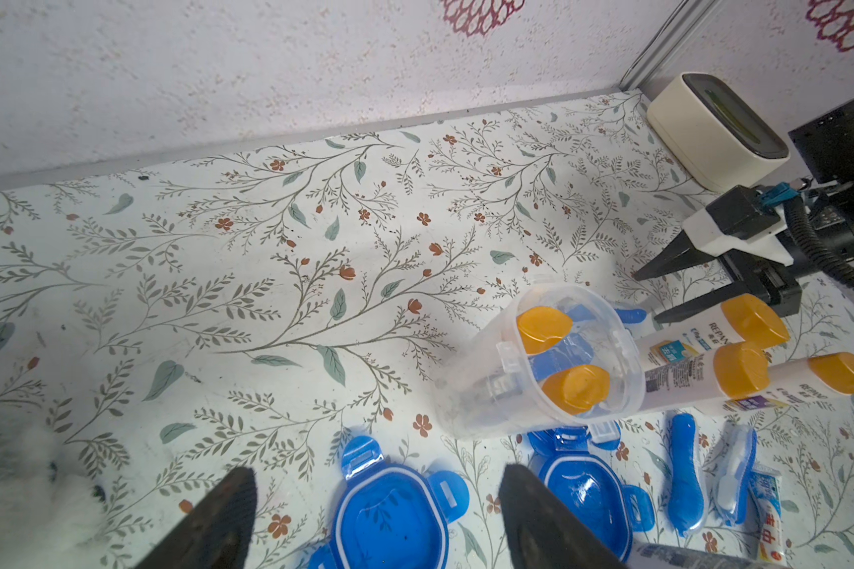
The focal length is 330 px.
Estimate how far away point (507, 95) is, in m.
0.539
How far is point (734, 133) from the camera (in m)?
0.512
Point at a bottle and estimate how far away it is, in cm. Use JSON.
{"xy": [743, 319], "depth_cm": 27.3}
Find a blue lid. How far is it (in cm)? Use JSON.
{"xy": [382, 554], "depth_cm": 23.4}
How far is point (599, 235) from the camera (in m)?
0.435
